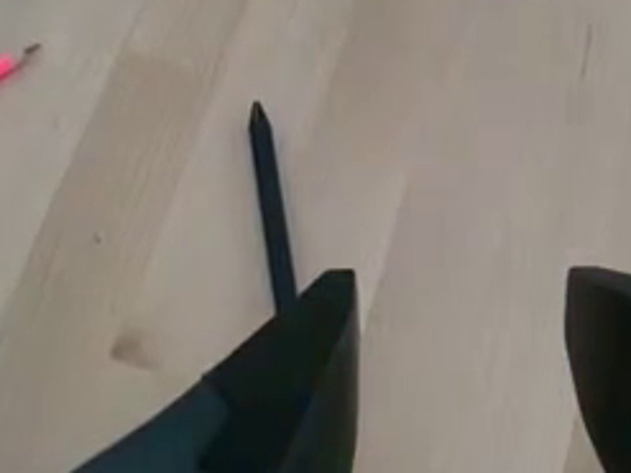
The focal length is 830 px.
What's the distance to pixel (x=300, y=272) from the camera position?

0.355 m.

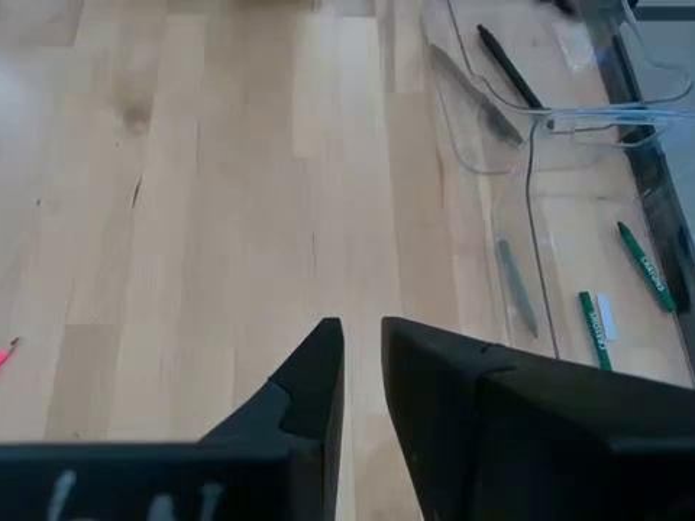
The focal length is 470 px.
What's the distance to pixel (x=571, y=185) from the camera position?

0.468 m.

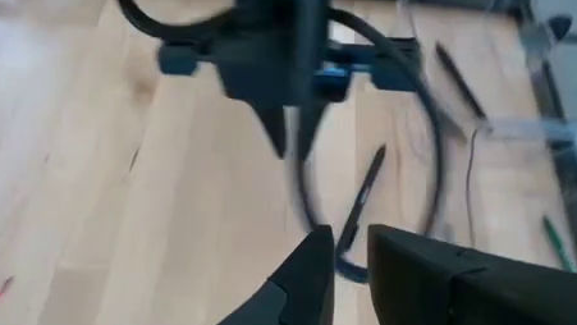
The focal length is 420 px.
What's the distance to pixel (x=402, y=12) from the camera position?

0.592 m.

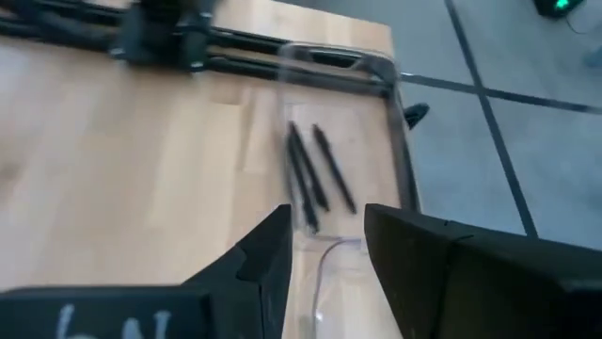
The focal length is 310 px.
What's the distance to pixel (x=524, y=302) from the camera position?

0.042 m.

